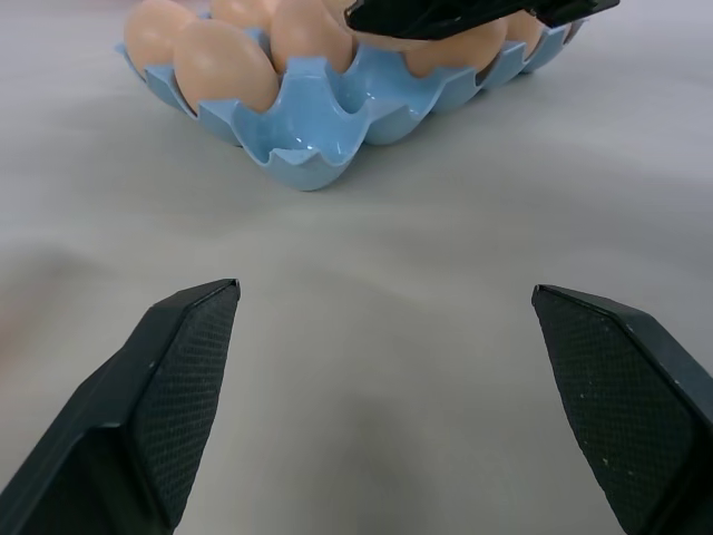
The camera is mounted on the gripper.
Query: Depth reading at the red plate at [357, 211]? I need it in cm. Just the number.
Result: can't see any red plate
Query: What's the depth of the egg carton at [324, 106] in this frame? I need it in cm. Just the number.
Result: 20.6
Query: Measure point [411, 482] to point [199, 448], straight line. I need it in cm. Just the number.
Result: 6.0
